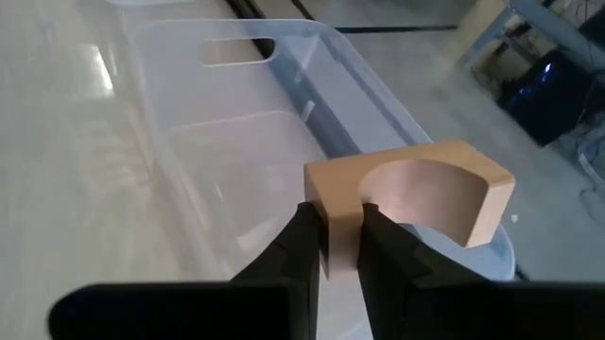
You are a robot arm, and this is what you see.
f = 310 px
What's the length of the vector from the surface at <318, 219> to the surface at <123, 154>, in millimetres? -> 166 millimetres
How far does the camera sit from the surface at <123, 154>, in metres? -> 0.200 metres
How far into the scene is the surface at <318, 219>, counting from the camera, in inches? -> 3.6 inches
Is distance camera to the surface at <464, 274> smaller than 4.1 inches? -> yes
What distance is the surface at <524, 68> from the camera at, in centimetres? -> 257.4 centimetres
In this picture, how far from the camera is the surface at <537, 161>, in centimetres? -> 210.0 centimetres
